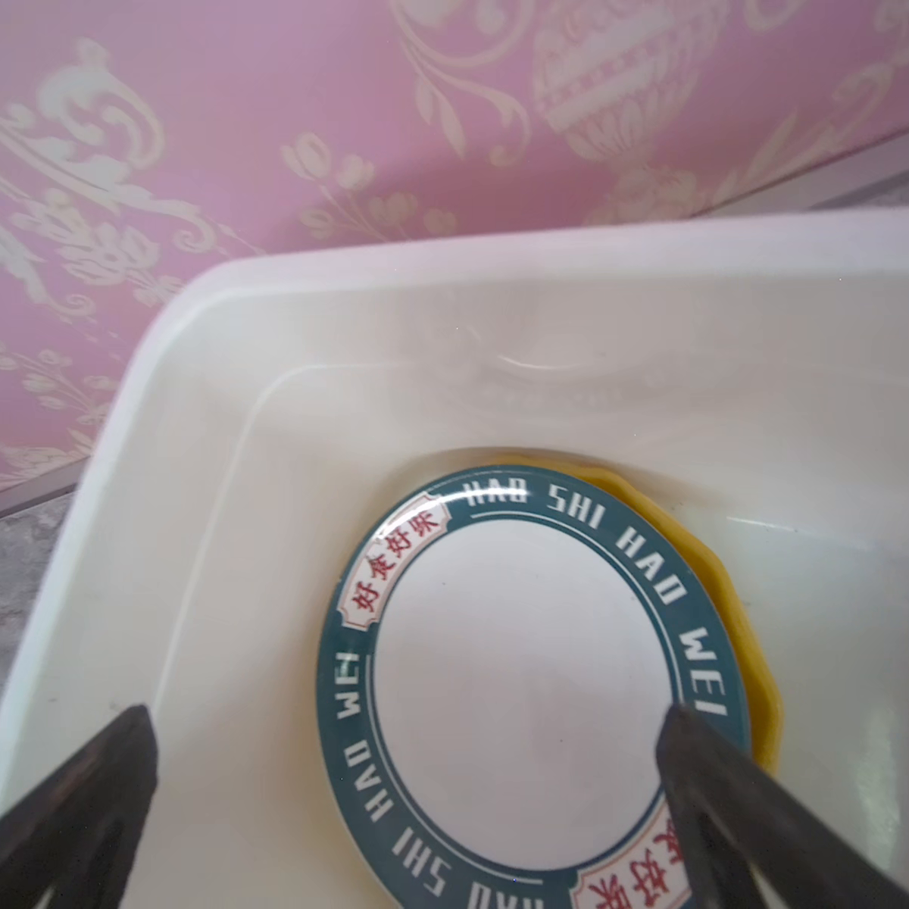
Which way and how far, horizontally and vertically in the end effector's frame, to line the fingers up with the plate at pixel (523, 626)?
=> 5.6cm right, 8.9cm down
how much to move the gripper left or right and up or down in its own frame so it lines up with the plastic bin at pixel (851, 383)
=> 11.3cm right, 4.4cm up
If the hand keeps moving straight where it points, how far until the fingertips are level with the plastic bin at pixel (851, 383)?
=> Roughly 6.0cm
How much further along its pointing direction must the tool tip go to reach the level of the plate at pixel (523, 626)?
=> Roughly 11.6cm
